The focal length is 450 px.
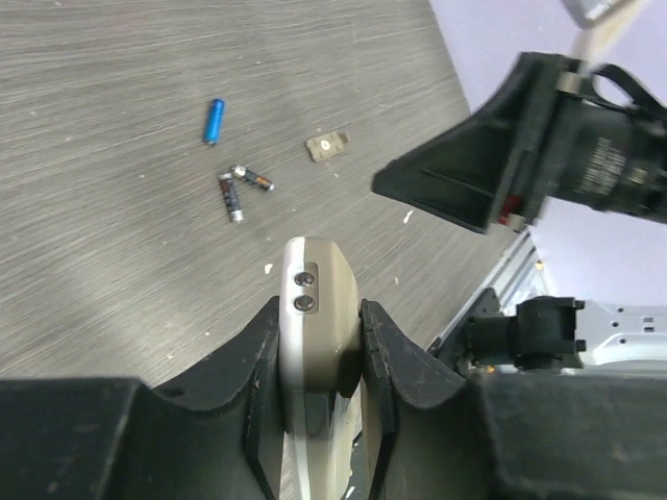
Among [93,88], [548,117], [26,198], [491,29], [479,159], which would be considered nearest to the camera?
[548,117]

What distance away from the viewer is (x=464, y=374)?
1.886 feet

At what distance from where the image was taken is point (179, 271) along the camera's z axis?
348 mm

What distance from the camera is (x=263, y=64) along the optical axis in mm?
447

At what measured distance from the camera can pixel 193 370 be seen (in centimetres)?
8.5

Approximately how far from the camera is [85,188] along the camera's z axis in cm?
31.1

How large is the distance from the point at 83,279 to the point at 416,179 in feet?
0.75

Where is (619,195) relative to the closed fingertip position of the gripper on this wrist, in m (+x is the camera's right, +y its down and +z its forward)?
(0.163, -0.049, 0.099)

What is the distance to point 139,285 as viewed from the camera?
1.065ft

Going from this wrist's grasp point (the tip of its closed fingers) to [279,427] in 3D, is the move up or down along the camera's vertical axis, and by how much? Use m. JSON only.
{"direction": "down", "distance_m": 0.027}

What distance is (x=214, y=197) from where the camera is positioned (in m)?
0.38

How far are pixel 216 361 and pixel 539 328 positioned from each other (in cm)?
50.6

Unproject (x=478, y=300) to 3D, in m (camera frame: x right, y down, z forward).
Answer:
(0.209, 0.073, 0.649)

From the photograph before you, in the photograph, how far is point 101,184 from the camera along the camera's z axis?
0.32 meters

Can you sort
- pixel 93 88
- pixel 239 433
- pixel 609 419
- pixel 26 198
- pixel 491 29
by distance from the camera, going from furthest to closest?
pixel 491 29
pixel 93 88
pixel 26 198
pixel 239 433
pixel 609 419

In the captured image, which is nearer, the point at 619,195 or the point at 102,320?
the point at 619,195

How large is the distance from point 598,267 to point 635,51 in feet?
1.13

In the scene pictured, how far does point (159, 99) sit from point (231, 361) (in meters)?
0.33

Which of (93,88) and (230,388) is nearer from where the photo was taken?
(230,388)

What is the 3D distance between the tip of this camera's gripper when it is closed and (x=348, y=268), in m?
0.03

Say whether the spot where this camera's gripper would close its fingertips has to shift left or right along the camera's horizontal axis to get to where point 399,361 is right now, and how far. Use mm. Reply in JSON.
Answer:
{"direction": "right", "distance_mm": 18}

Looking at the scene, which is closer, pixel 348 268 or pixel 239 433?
pixel 239 433

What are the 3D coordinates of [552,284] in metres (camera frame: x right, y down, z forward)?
(0.407, 0.065, 0.835)

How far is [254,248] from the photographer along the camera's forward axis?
401 millimetres

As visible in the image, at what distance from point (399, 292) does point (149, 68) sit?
0.35 m

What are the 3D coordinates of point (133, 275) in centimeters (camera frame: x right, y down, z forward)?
(-14.4, 1.8, 32.3)

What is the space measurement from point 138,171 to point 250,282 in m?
0.13
